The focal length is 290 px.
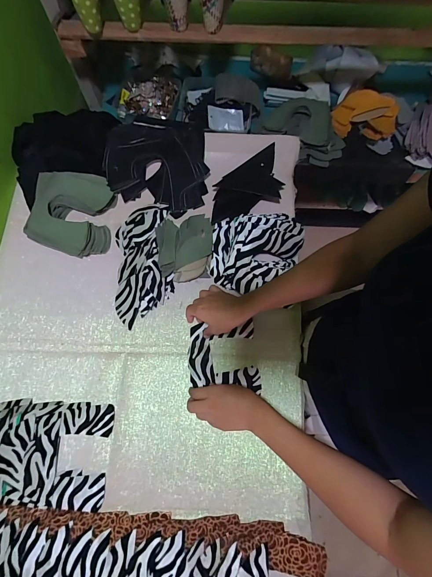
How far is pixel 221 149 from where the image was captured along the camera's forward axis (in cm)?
67.9

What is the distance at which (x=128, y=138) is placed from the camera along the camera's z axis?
0.65m

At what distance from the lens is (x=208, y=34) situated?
0.64 meters

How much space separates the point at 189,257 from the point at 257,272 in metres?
0.13

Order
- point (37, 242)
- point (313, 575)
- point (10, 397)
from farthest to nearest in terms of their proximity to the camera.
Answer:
point (37, 242) → point (10, 397) → point (313, 575)

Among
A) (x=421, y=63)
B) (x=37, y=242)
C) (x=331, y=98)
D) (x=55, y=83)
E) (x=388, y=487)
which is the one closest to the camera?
(x=388, y=487)

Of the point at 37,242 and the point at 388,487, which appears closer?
the point at 388,487

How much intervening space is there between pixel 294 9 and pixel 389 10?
23.4 cm

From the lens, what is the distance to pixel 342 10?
0.74 metres

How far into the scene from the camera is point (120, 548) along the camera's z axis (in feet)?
1.48

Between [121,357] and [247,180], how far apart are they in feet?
1.48

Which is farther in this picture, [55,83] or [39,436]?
[55,83]

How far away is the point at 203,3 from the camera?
1.939 ft

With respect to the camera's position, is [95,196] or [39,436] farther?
[95,196]

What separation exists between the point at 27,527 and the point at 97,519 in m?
0.11

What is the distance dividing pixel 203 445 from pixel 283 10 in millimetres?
1011

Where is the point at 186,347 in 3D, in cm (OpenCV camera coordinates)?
(-5.5, 11.0, 55.0)

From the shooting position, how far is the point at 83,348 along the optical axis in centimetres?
54.8

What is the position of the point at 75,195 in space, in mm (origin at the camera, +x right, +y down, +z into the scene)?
(-293, -193, 612)

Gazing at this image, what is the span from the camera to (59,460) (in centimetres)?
48.1

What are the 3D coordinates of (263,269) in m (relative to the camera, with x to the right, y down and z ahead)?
(0.090, -0.035, 0.558)

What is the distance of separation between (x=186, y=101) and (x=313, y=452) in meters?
0.92

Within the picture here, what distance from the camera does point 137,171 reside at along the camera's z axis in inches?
26.15
